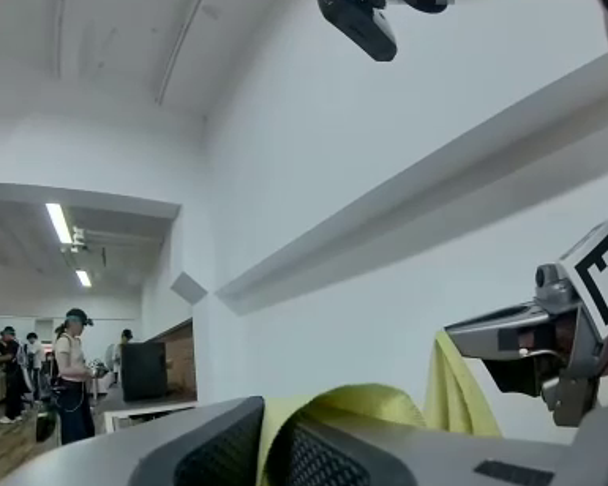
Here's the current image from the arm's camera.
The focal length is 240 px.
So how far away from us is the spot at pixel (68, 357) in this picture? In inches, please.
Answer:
51.1 inches.
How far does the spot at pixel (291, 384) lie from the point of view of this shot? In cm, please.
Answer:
96.9 centimetres.
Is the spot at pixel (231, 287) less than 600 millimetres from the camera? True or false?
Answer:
False.
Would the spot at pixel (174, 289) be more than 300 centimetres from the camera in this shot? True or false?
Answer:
False.
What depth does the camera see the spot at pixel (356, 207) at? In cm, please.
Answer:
70.7 centimetres.
